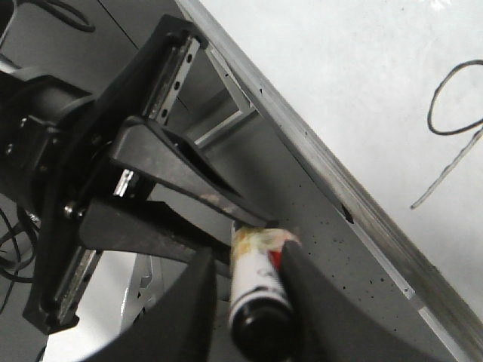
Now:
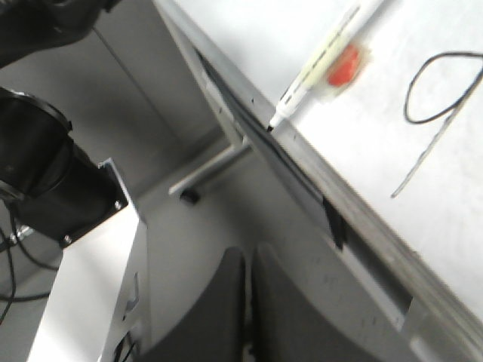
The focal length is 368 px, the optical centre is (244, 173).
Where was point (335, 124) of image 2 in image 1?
[351, 126]
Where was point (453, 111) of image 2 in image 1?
[482, 126]
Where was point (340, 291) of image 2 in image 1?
[349, 253]
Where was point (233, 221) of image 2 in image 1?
[242, 185]
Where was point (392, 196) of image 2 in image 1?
[411, 207]
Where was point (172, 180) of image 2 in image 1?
hidden
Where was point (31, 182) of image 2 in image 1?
moved
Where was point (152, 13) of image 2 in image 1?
out of view
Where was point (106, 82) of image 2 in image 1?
[106, 48]
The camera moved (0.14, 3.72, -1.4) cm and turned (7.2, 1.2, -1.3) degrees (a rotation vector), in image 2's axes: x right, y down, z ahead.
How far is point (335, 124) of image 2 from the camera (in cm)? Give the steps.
Same point in image 1: (351, 126)
Lens distortion: small
Corrected for the turn = (351, 126) rotated by (-7.2, -1.2, 1.3) degrees = (342, 175)
Shift in y = 175 - 124 = 51 px
Pixels from centre = 175 - 173 = 2 px
Depth = (focal length × move down - pixels from centre × move ahead) / shift = (368 × 3.72 - 2 × (-1.4)) / 51 = (1368.96 - (-2.8)) / 51 = 1371.76 / 51 = 26.9 cm
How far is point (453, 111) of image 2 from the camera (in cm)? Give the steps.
Same point in image 1: (482, 126)
Lens distortion: small
Corrected for the turn = (482, 126) rotated by (-7.2, -1.2, 1.3) degrees = (470, 178)
Shift in y = 178 - 111 = 67 px
Pixels from centre = 178 - 173 = 5 px
Depth = (focal length × move down - pixels from centre × move ahead) / shift = (368 × 3.72 - 5 × (-1.4)) / 67 = (1368.96 - (-7)) / 67 = 1375.96 / 67 = 20.5 cm
